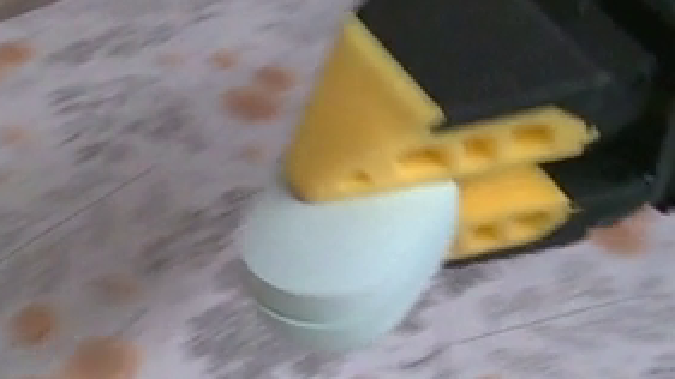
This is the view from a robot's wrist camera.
Operator: Give the true size of the charging case along its longest axis. In meters, please. Roughly is fine. Use a full sentence.
Robot: At full length, the charging case measures close to 0.04 metres.
Operator: Teleop here, how wide is the charging case so I can set the jaws (meters)? Roughly is fine. Use a full sentence.
Robot: The estimated width of the charging case is 0.03 metres.
Operator: Tell me the distance between the camera and the charging case. In meters, please. Roughly is fine. Use a full sentence.
Robot: Relative to the camera, the charging case sits at a depth of 0.20 metres.
